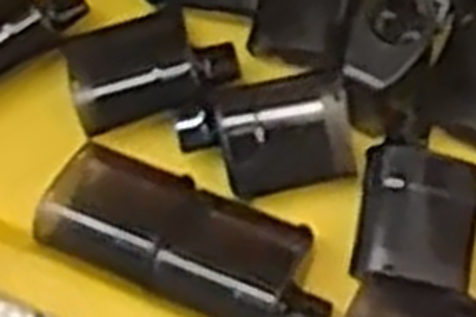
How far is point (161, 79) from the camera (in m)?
0.43
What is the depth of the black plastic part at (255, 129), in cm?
43.0
